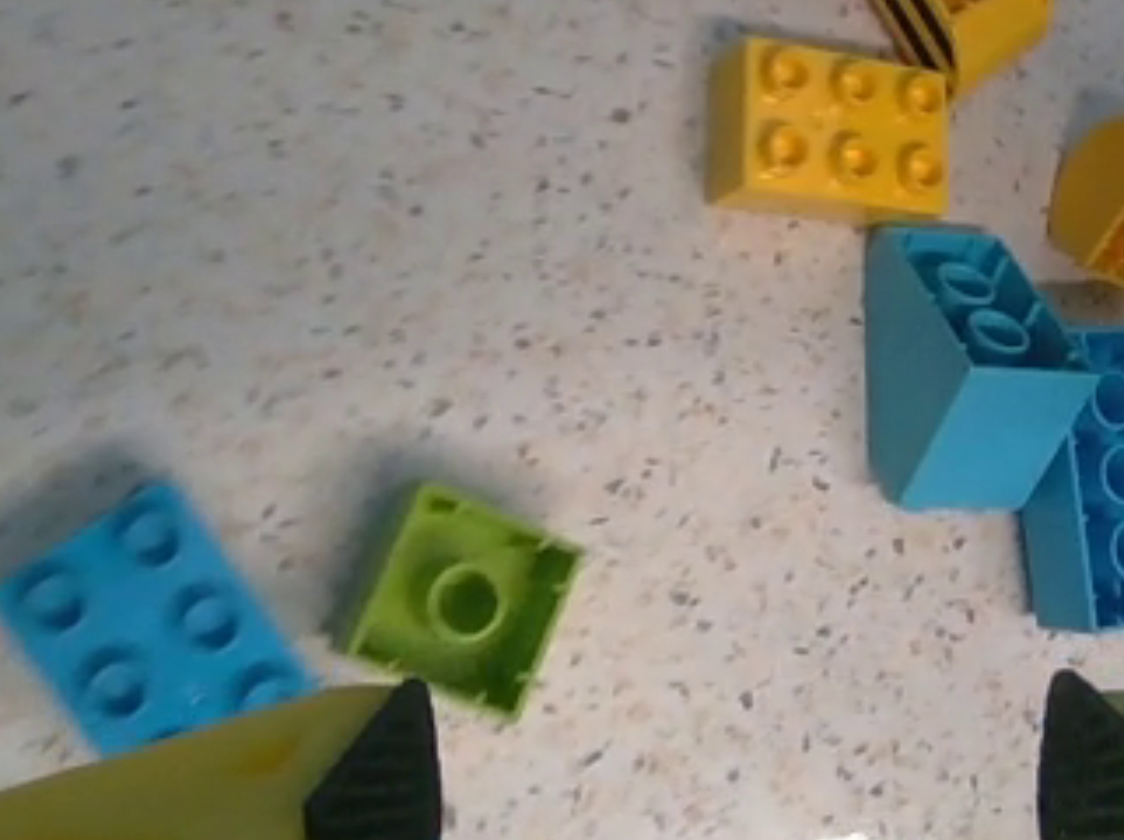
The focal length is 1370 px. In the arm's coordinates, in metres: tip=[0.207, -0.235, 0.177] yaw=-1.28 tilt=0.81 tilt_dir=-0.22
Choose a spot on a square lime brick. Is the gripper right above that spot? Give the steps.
Square lime brick: at (463, 596)
Spot straight below the gripper: (335, 636)
Gap right in the picture ~ 0.021 m
Gap up in the picture ~ 0.007 m
Picture right, in the arm's axes = (cos(yaw), sin(yaw)) = (cos(-1.28), sin(-1.28)) = (0.287, -0.958)
Picture up, in the arm's axes = (-sin(yaw), cos(yaw)) = (0.958, 0.287)
Move = gap right * picture right + gap up * picture up = 0.021 * (0.287, -0.958) + 0.007 * (0.958, 0.287) = (0.013, -0.018) m
New position = tip + move = (0.207, -0.235) + (0.013, -0.018) = (0.220, -0.253) m
Length of the move = sqrt(0.013**2 + (-0.018)**2) = 0.022 m
Lined up (within 0.02 m)? 0.022 >= 0.02, so no
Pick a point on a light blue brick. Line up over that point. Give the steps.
Light blue brick: at (141, 617)
Spot straight below the gripper: (335, 636)
Gap right in the picture ~ -0.030 m
Gap up in the picture ~ 0.004 m
Picture right, in the arm's axes = (cos(yaw), sin(yaw)) = (cos(-1.28), sin(-1.28)) = (0.287, -0.958)
Picture up, in the arm's axes = (-sin(yaw), cos(yaw)) = (0.958, 0.287)
Move = gap right * picture right + gap up * picture up = -0.030 * (0.287, -0.958) + 0.004 * (0.958, 0.287) = (-0.005, 0.030) m
New position = tip + move = (0.207, -0.235) + (-0.005, 0.030) = (0.202, -0.205) m
Length of the move = sqrt((-0.005)**2 + 0.030**2) = 0.030 m
Lined up before moving (within 0.02 m)? 0.030 >= 0.02, so no
